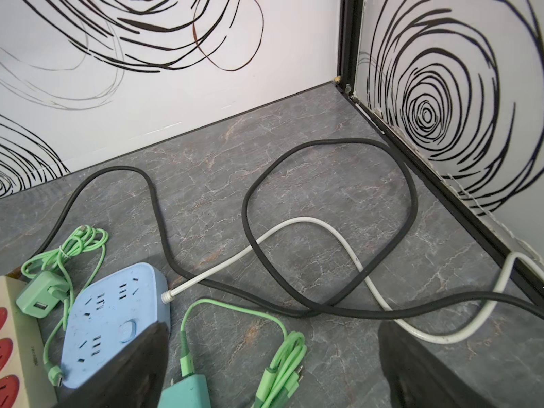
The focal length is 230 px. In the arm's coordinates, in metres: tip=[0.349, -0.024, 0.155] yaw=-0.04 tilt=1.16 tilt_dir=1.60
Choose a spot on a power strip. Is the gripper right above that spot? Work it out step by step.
Power strip: at (120, 305)
Spot straight below the gripper: (295, 368)
Error right in the image ~ -0.182 m
Error up in the image ~ 0.052 m
Image right, in the arm's axes = (cos(yaw), sin(yaw)) = (cos(-0.04), sin(-0.04)) = (0.999, -0.040)
Image up, in the arm's axes = (-sin(yaw), cos(yaw)) = (0.040, 0.999)
Move = error right * image right + error up * image up = -0.182 * (0.999, -0.040) + 0.052 * (0.040, 0.999) = (-0.180, 0.059) m
Target = tip + move = (0.349, -0.024) + (-0.180, 0.059) = (0.169, 0.035) m
Distance to move = sqrt((-0.180)**2 + 0.059**2) = 0.189 m
Lined up (within 0.02 m)? 0.189 >= 0.02, so no
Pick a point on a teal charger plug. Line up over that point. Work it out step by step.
Teal charger plug: at (186, 394)
Spot straight below the gripper: (295, 368)
Error right in the image ~ -0.092 m
Error up in the image ~ -0.017 m
Image right, in the arm's axes = (cos(yaw), sin(yaw)) = (cos(-0.04), sin(-0.04)) = (0.999, -0.040)
Image up, in the arm's axes = (-sin(yaw), cos(yaw)) = (0.040, 0.999)
Move = error right * image right + error up * image up = -0.092 * (0.999, -0.040) + (-0.017) * (0.040, 0.999) = (-0.093, -0.013) m
Target = tip + move = (0.349, -0.024) + (-0.093, -0.013) = (0.256, -0.037) m
Distance to move = sqrt((-0.093)**2 + (-0.013)**2) = 0.094 m
Lined up already (within 0.02 m)? 0.094 >= 0.02, so no
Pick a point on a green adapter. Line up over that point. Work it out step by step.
Green adapter: at (46, 291)
Spot straight below the gripper: (295, 368)
Error right in the image ~ -0.289 m
Error up in the image ~ 0.070 m
Image right, in the arm's axes = (cos(yaw), sin(yaw)) = (cos(-0.04), sin(-0.04)) = (0.999, -0.040)
Image up, in the arm's axes = (-sin(yaw), cos(yaw)) = (0.040, 0.999)
Move = error right * image right + error up * image up = -0.289 * (0.999, -0.040) + 0.070 * (0.040, 0.999) = (-0.286, 0.081) m
Target = tip + move = (0.349, -0.024) + (-0.286, 0.081) = (0.063, 0.057) m
Distance to move = sqrt((-0.286)**2 + 0.081**2) = 0.297 m
Lined up already (within 0.02 m)? 0.297 >= 0.02, so no
